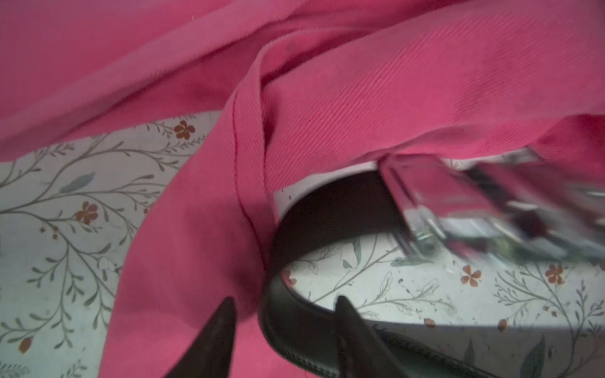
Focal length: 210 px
Q: Sideways move to line up with the pink cloth located at 341,82, please. No need to be exact.
A: 2 cm right.
Q: How much higher or lower than the tool line is the pink cloth located at 341,82, as seen by the wrist camera? No need to be exact.
A: 8 cm up.
Q: how much further forward from the jaw tips to the pink cloth located at 341,82
No need to be exact.
A: 4 cm.
